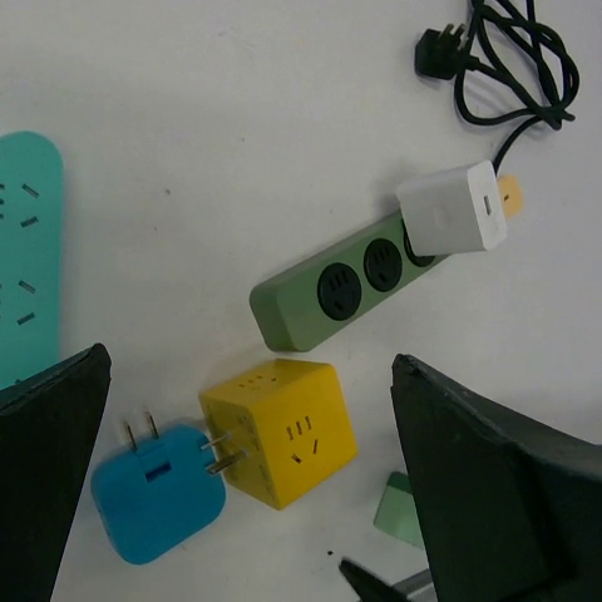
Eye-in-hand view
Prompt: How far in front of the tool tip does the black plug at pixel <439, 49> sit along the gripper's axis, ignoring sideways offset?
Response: 32.8cm

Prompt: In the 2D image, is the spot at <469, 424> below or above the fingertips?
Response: below

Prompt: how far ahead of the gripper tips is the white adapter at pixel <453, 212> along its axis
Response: 16.4cm

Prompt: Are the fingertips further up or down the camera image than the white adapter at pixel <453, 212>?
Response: down

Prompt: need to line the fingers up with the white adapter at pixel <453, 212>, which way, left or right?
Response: right

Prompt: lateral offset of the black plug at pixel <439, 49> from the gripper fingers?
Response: right 13.9cm

